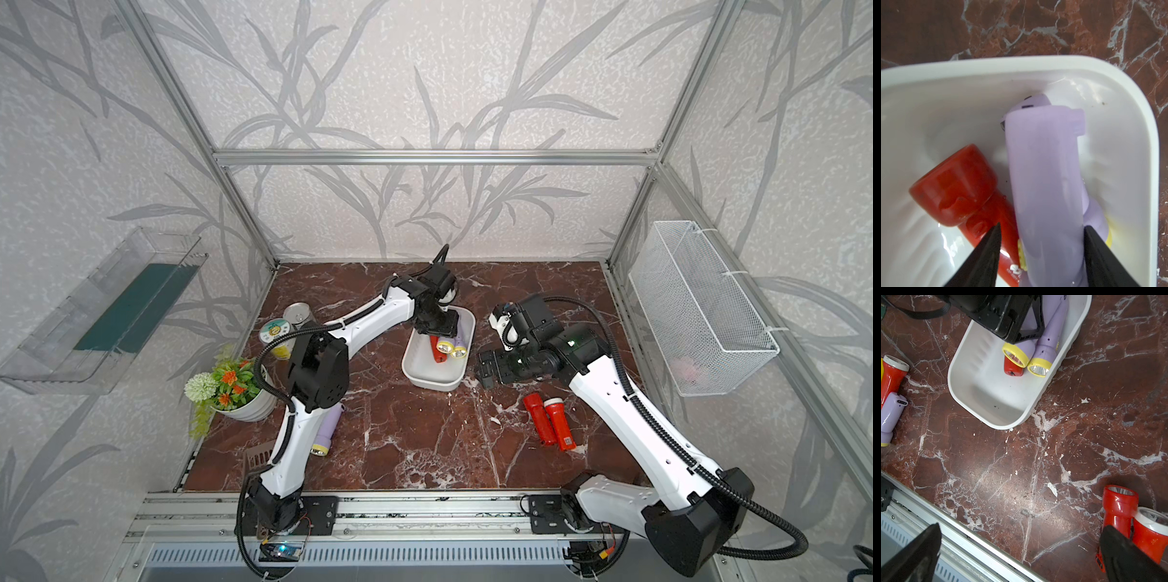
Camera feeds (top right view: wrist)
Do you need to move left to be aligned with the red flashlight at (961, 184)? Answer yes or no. Yes.
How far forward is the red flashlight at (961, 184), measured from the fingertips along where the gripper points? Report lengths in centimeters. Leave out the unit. 1.3
